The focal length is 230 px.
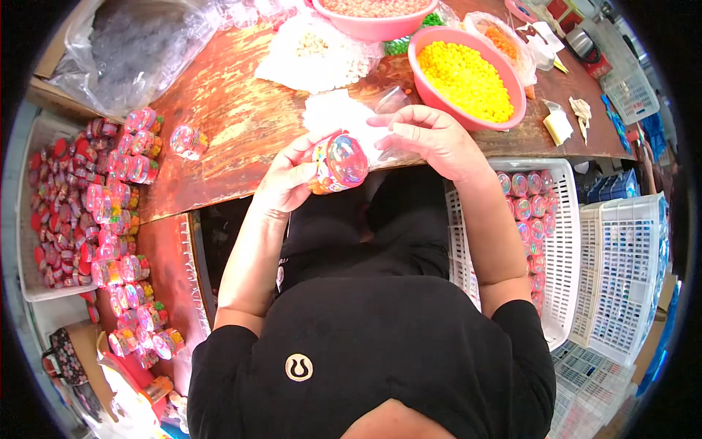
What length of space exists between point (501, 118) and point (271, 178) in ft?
1.347

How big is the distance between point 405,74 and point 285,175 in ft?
1.193

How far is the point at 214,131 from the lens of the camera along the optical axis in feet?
1.354

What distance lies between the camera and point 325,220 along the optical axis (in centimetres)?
56.7

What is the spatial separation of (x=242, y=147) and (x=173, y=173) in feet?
0.673

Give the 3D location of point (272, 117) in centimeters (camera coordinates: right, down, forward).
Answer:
(-14.5, -21.6, 40.7)

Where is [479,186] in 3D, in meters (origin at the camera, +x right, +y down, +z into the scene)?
(0.167, -0.046, 0.238)

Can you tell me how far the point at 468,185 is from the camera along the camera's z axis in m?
0.251

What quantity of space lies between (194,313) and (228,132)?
0.418m

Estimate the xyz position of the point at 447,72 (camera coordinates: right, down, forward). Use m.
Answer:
(0.219, -0.319, 0.359)

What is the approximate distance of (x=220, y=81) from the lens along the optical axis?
0.417 metres

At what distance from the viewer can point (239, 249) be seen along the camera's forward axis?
319 mm

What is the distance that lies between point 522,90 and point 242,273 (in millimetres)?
630

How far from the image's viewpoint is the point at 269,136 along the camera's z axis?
1.332 feet

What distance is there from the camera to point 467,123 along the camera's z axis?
0.311 m

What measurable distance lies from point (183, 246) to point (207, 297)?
0.425ft

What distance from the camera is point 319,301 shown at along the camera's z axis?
0.896 ft

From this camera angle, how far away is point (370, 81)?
1.319 ft
